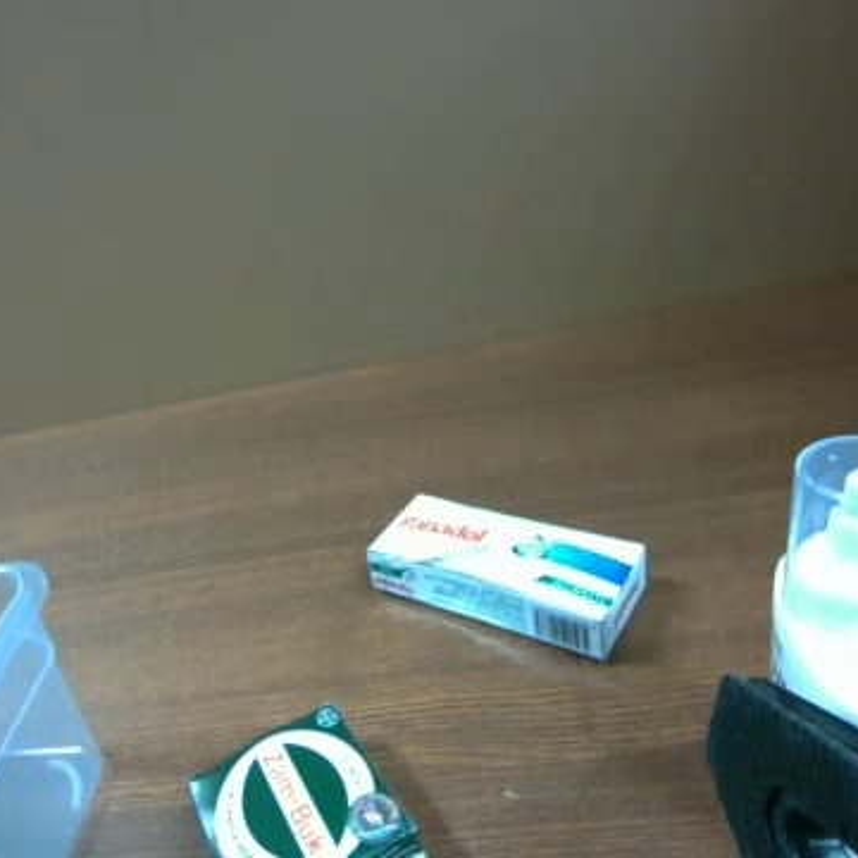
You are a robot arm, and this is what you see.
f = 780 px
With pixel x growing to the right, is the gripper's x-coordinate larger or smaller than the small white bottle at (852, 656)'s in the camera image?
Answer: smaller
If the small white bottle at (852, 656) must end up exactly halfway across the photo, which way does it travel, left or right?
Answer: left
